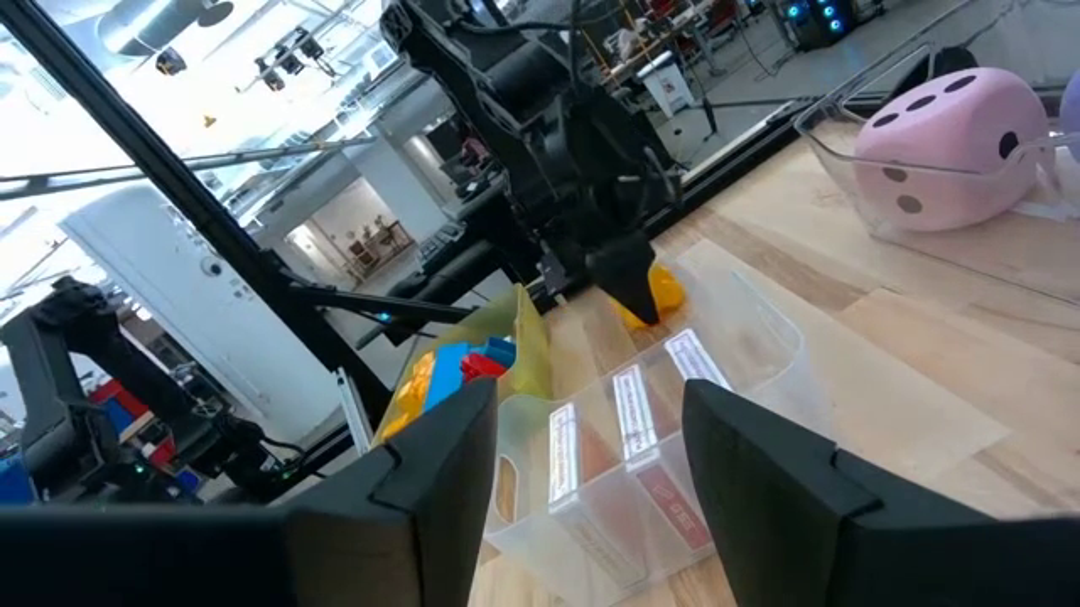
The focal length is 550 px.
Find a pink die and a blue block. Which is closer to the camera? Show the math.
Pink die: pixel (954, 125), depth: about 33.6 cm
Blue block: pixel (456, 351), depth: about 62.6 cm
Depths: 33.6 < 62.6
Closer to the camera: pink die
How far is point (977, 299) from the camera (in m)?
0.317
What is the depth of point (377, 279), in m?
5.112
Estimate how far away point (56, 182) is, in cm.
376.7
